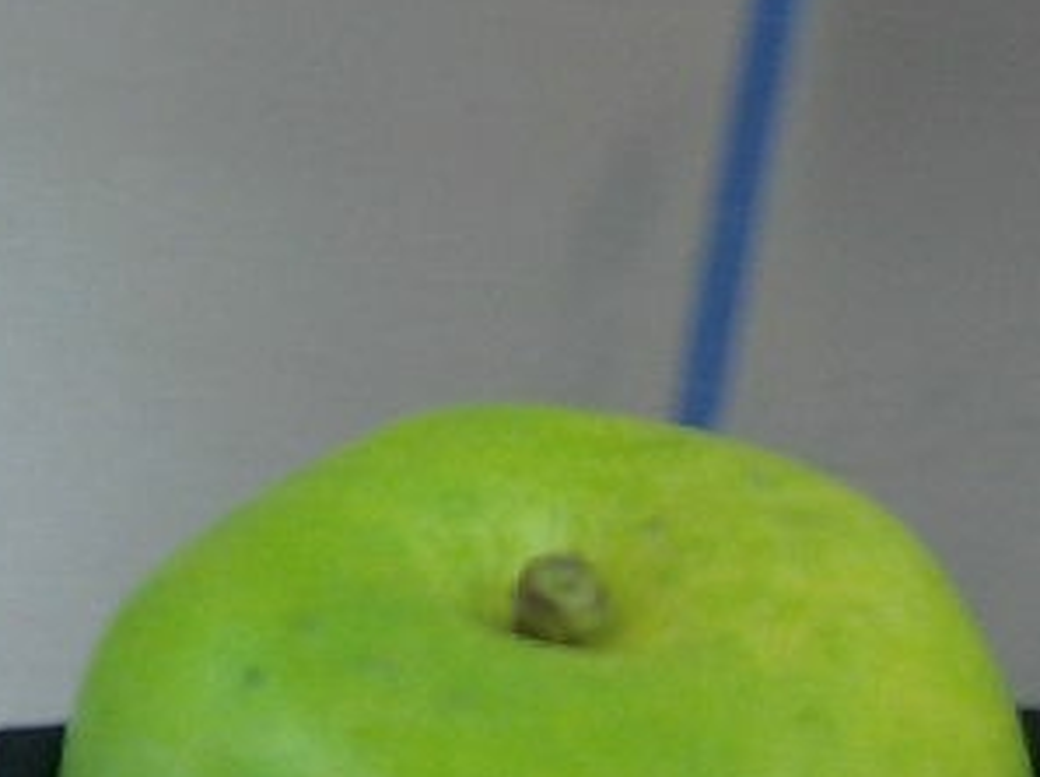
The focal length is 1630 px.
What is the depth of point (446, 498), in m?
0.145
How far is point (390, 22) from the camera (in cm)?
31.4
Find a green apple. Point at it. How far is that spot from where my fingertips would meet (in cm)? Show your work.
Where the fingertips would meet: pixel (526, 764), depth ≈ 16.0 cm
Green apple: pixel (544, 712), depth ≈ 12.2 cm
Forward = object depth − fingertip depth = 12.2 − 16.0 = -3.8 cm
Right of the fingertips ≈ -0.1 cm
Down from the fingertips ≈ -1.8 cm
Distance = √(forward² + right² + down²) = √((-3.8)² + (-0.1)² + (-1.8)²) = 4.2 cm
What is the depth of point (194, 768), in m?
0.125
